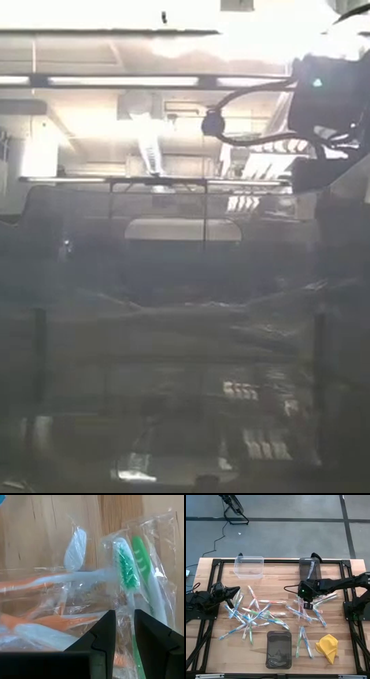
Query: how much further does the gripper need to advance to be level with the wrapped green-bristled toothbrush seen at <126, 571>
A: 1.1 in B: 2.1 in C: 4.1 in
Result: A
